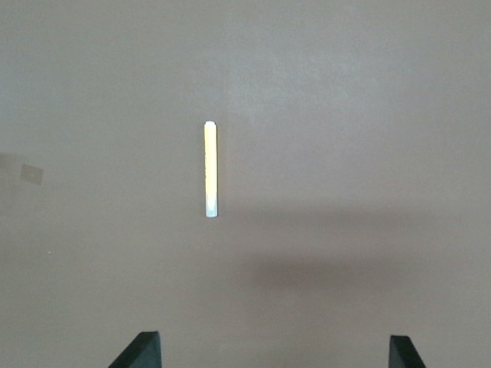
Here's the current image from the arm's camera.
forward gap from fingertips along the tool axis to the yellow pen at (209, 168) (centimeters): 39.0
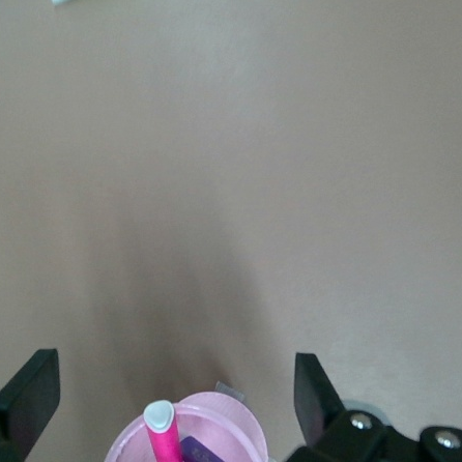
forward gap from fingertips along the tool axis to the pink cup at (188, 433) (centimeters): 5.1
